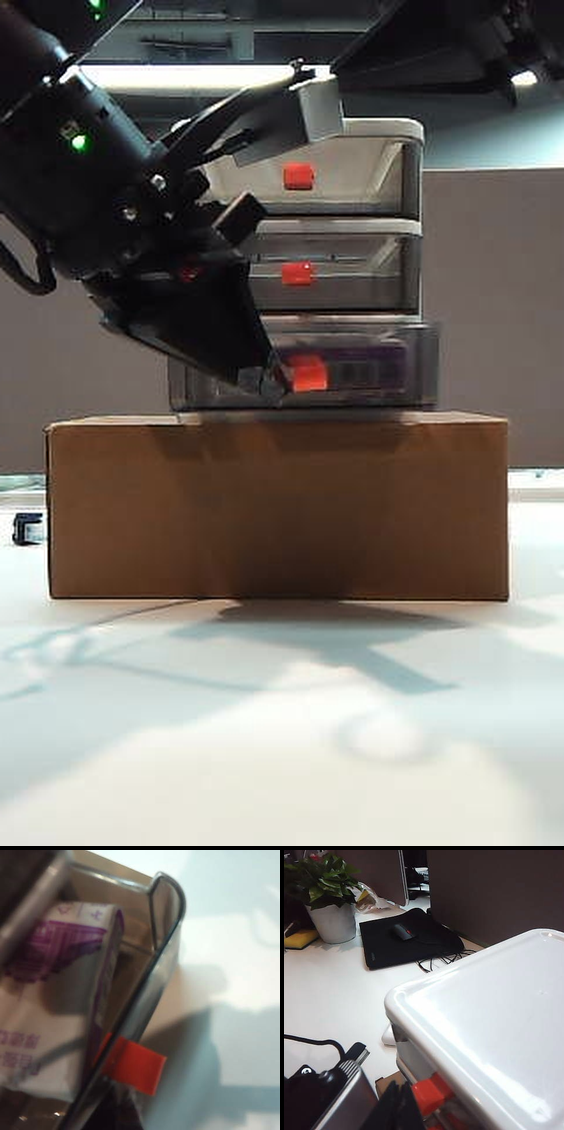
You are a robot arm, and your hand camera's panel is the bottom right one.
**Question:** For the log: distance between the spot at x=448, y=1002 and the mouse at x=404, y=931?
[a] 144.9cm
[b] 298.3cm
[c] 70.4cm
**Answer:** [c] 70.4cm

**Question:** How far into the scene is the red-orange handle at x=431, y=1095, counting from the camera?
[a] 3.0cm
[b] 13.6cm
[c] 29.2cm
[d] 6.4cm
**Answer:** [b] 13.6cm

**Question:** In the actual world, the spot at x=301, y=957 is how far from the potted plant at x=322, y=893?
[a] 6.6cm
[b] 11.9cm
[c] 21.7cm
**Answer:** [c] 21.7cm

